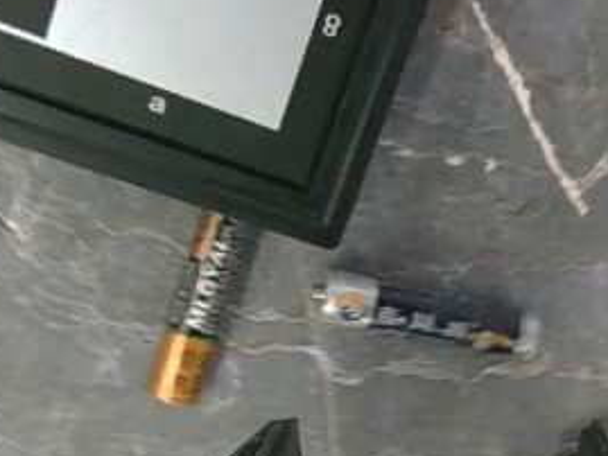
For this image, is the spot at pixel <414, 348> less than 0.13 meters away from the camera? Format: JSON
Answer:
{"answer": false}
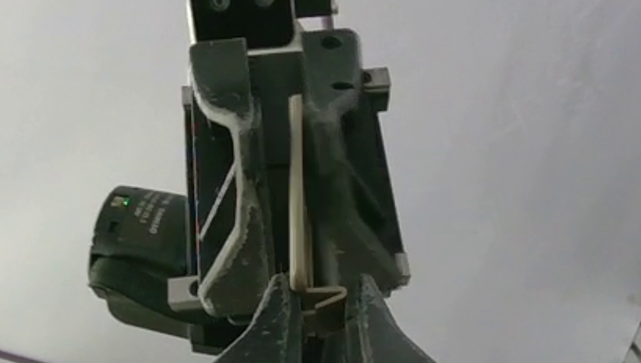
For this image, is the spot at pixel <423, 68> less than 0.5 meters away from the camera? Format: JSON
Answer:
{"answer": false}
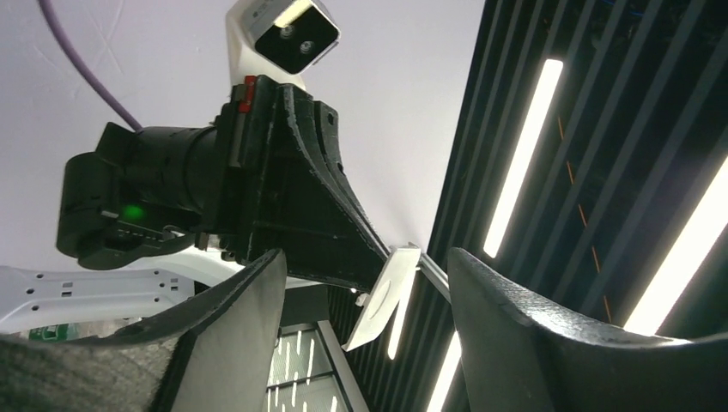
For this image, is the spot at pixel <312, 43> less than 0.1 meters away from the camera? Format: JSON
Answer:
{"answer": false}
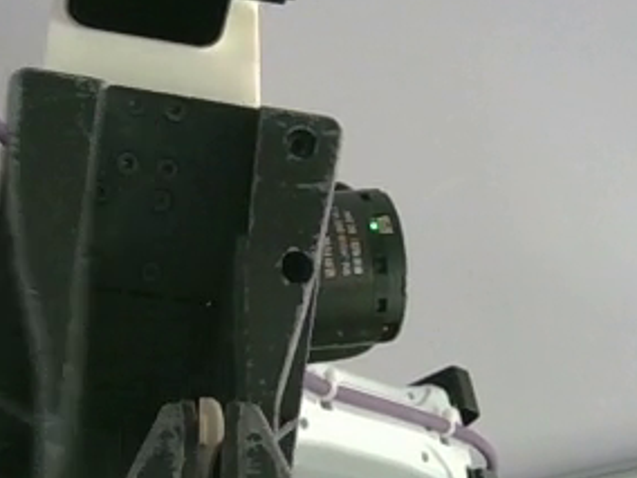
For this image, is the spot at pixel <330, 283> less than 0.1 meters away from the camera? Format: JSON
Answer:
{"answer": false}
